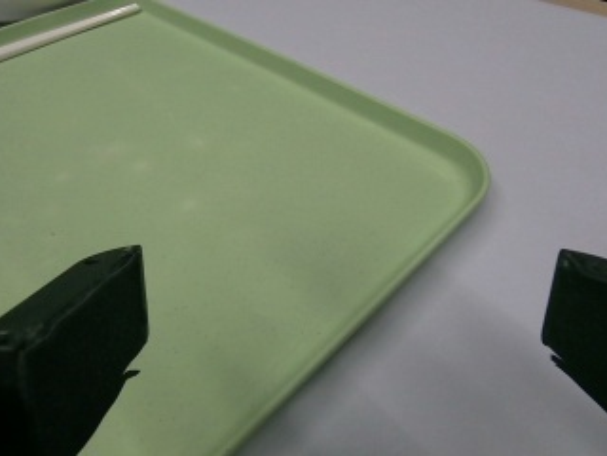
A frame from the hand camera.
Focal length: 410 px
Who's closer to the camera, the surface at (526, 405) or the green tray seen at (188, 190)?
The surface at (526, 405) is the nearer one.
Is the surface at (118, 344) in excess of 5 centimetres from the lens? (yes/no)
Yes.
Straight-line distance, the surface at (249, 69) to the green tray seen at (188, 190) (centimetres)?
About 12.0 centimetres, straight-line.
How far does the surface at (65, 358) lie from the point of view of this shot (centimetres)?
Roughly 6.4 centimetres from the viewpoint.
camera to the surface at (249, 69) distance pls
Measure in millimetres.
287 millimetres or so.
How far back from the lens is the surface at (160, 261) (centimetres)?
Roughly 18.4 centimetres from the viewpoint.
